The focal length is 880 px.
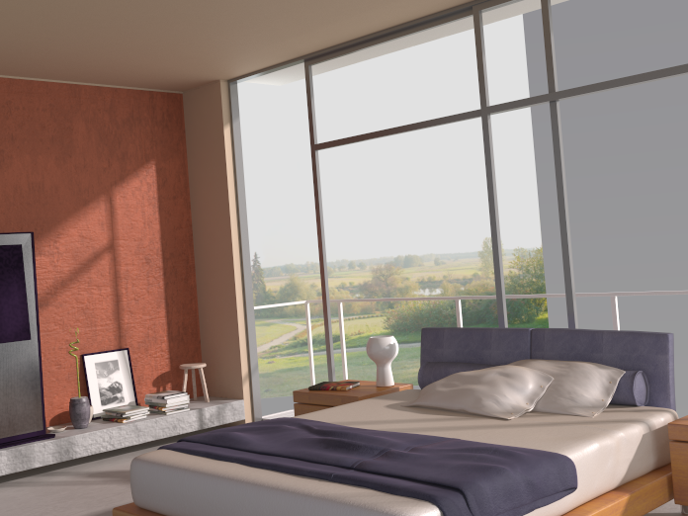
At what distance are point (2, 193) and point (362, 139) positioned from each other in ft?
9.56

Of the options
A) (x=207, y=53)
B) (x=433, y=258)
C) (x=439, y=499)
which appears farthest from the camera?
(x=433, y=258)

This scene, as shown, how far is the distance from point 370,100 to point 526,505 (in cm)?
2225

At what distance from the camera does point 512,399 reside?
481cm

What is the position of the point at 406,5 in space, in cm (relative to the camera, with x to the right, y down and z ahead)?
(43, -173, 600)

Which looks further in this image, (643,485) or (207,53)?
(207,53)

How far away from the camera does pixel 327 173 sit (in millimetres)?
24974

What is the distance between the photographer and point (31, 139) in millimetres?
7073

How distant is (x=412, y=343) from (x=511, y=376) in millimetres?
20388

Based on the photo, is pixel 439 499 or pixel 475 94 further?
pixel 475 94

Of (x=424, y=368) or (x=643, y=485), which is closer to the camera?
(x=643, y=485)

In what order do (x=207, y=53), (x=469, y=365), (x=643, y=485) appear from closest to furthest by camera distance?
(x=643, y=485), (x=469, y=365), (x=207, y=53)

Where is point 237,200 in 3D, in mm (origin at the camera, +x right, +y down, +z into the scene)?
(-961, -523, 7877)

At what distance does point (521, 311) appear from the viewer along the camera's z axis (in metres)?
25.6

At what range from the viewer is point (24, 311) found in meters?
6.51

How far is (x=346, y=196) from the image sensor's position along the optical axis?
25032 millimetres

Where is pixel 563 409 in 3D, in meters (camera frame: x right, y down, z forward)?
(1.15, 0.79, 4.70)

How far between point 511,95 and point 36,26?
70.1 feet

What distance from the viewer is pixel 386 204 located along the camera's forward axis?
82.5ft

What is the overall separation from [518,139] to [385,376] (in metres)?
20.6

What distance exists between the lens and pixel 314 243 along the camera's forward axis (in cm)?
2490

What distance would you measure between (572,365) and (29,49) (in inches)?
170

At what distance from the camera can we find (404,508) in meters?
3.20
